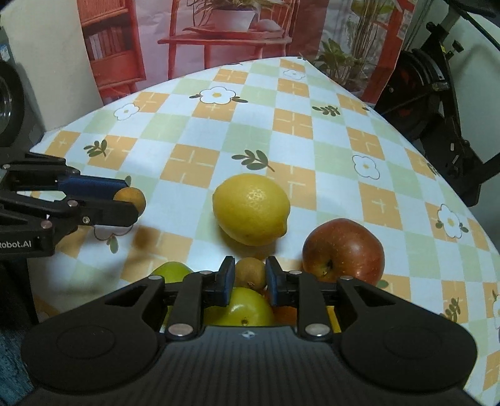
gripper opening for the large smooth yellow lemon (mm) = 59
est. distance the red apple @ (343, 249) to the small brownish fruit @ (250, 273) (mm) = 63
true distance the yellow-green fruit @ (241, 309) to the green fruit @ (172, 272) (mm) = 50
